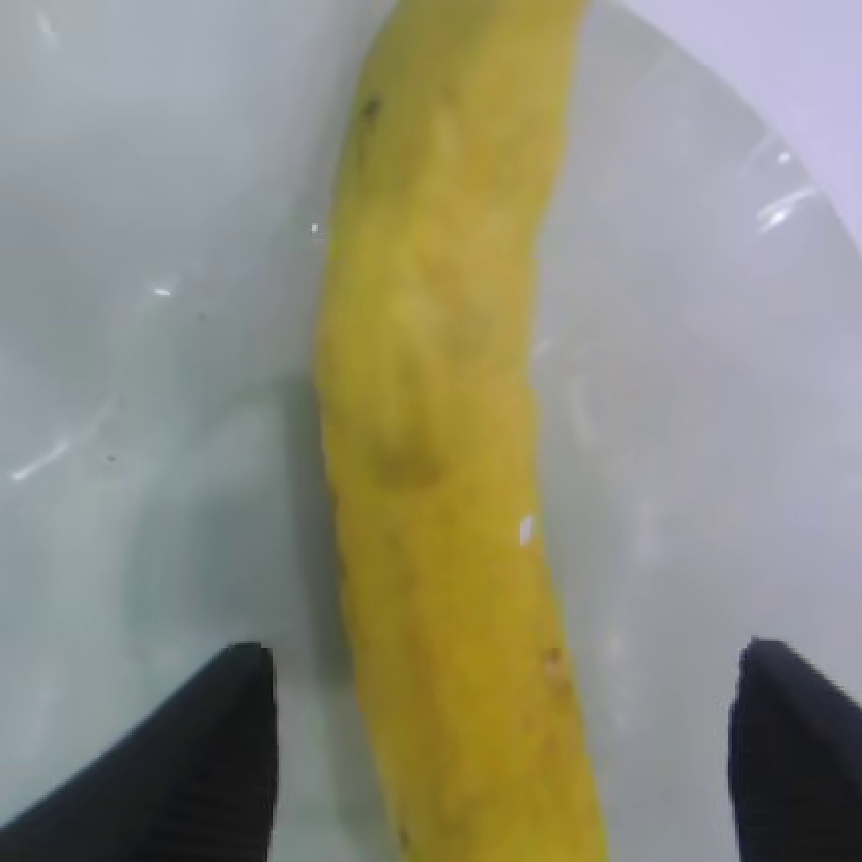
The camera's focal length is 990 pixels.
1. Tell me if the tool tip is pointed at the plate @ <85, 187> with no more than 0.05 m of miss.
Nope
